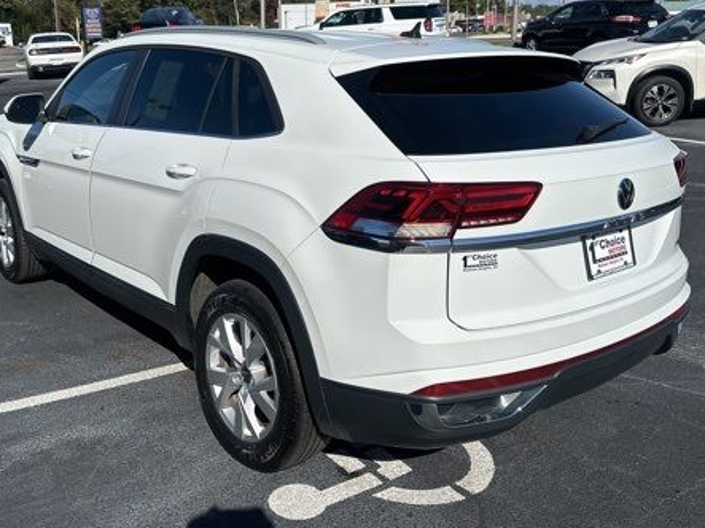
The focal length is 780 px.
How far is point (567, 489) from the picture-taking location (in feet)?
10.3

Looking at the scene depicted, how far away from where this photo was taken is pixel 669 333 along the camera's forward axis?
327cm

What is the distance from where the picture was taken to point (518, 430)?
141 inches

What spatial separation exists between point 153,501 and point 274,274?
102cm

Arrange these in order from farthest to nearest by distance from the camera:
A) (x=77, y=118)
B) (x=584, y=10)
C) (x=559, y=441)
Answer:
(x=584, y=10)
(x=77, y=118)
(x=559, y=441)

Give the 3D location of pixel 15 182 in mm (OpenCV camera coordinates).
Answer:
(-2198, -532, 4977)

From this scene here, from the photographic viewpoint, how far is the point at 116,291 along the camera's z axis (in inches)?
156

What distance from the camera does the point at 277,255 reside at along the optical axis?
2.79 m

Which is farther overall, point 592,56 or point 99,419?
point 592,56

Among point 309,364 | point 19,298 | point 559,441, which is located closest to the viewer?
point 309,364

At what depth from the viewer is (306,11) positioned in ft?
165

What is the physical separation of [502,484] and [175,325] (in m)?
1.55

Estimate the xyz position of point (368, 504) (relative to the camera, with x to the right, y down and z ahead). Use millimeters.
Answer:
(57, 912, 3033)

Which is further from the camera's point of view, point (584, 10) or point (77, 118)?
point (584, 10)

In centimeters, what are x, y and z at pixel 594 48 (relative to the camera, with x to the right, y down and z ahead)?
(393, -352, 1285)

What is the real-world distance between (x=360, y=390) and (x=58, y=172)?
2.61 metres

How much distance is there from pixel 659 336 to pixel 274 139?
171 cm

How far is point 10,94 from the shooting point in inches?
843

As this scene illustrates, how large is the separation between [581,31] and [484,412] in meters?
22.0

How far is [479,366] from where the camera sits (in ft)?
8.51

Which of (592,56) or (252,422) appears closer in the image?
(252,422)

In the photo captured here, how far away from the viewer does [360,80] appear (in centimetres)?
286

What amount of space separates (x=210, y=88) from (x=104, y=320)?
2.03 metres
